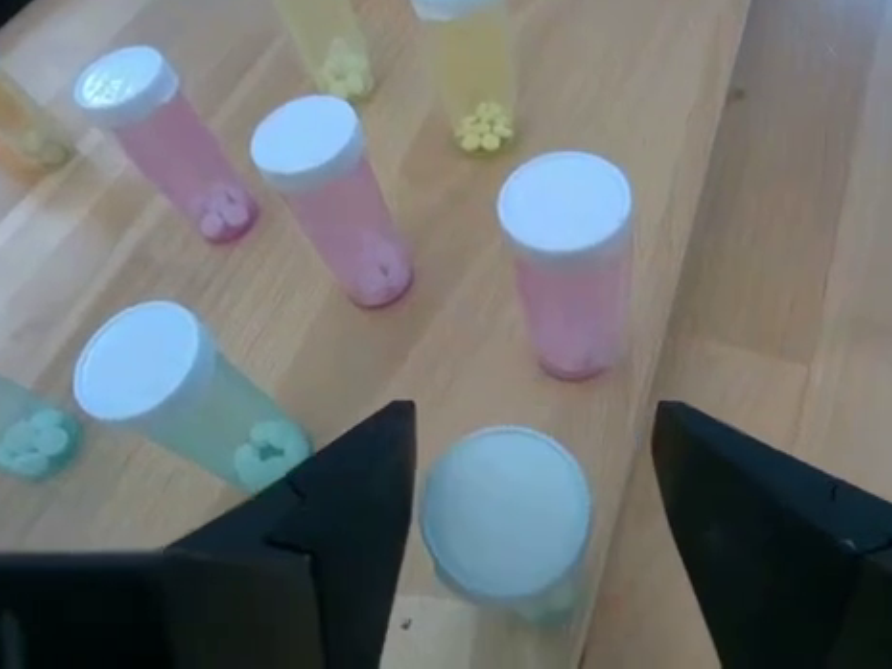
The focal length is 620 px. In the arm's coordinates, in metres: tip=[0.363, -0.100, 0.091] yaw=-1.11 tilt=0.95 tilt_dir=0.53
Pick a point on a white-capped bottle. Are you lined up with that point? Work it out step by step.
White-capped bottle: at (509, 512)
Spot straight below the gripper: (533, 437)
Error right in the image ≈ -0.004 m
Error up in the image ≈ -0.016 m
Image right, in the arm's axes = (cos(yaw), sin(yaw)) = (cos(-1.11), sin(-1.11)) = (0.445, -0.896)
Image up, in the arm's axes = (-sin(yaw), cos(yaw)) = (0.896, 0.445)
Move = error right · image right + error up · image up = -0.004 · (0.445, -0.896) + (-0.016) · (0.896, 0.445) = (-0.016, -0.004) m
Goal = tip + move = (0.363, -0.100) + (-0.016, -0.004) = (0.347, -0.104) m
Distance to move = √((-0.016)² + (-0.004)²) = 0.016 m
Lined up (within 0.02 m)? 0.016 < 0.02, so yes
